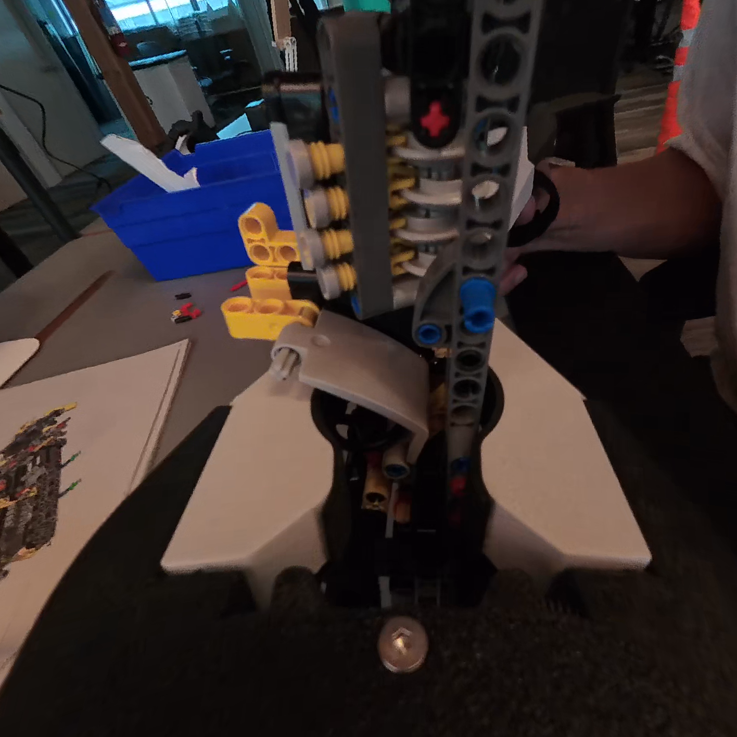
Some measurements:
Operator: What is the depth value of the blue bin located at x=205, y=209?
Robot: I'd estimate 47 centimetres.
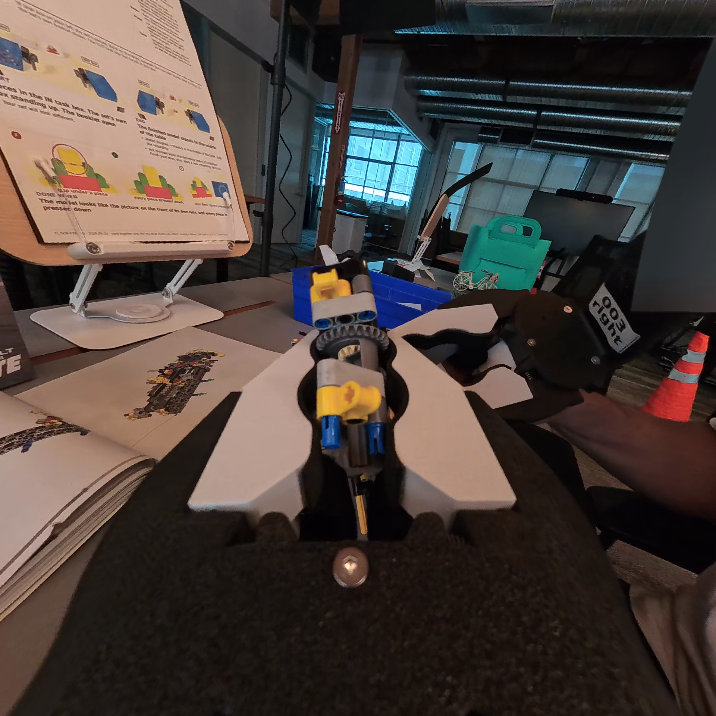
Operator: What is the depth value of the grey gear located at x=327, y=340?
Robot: I'd estimate 11 centimetres.
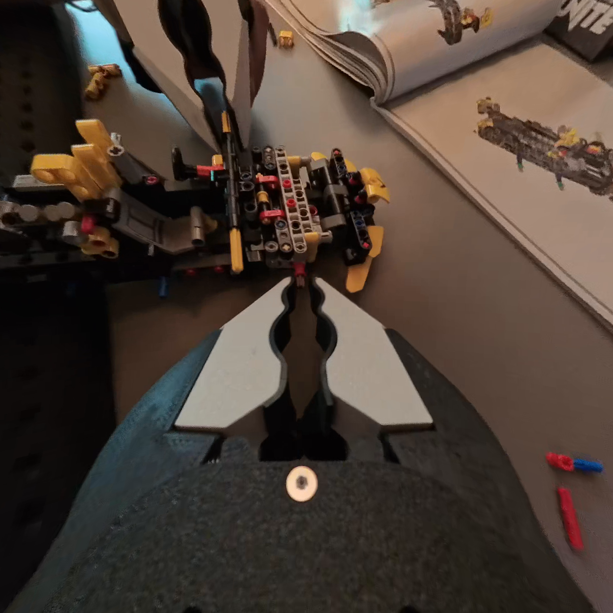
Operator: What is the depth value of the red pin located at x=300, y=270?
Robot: I'd estimate 16 centimetres.
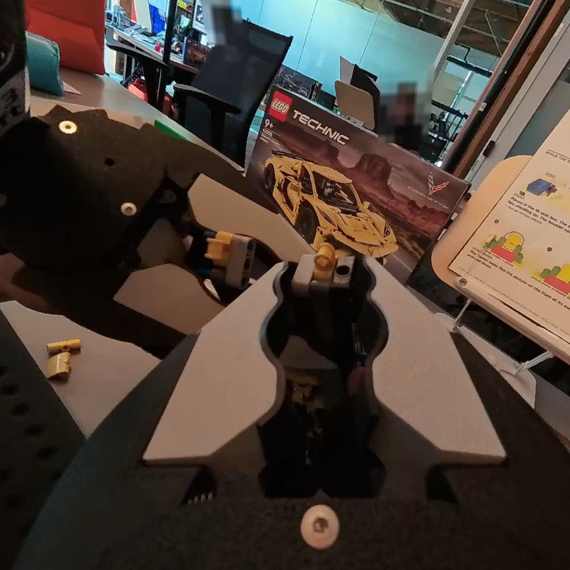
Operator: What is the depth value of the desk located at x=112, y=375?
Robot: I'd estimate 34 centimetres.
